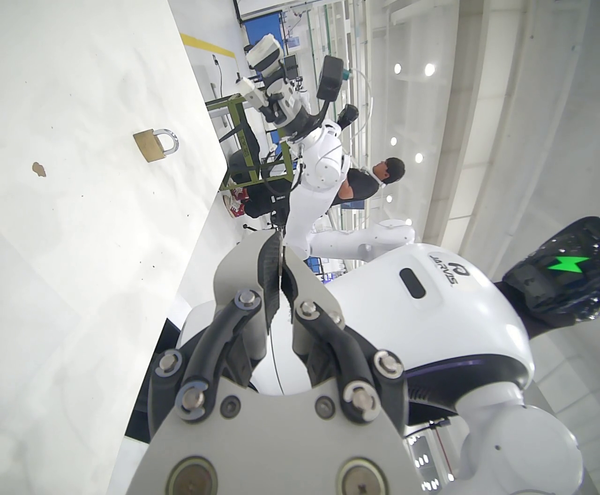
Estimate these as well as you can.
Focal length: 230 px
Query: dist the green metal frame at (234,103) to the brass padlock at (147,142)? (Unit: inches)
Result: 62.0 inches.
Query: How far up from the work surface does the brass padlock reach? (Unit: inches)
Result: 1.2 inches.
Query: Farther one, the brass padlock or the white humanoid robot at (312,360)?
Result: The brass padlock.
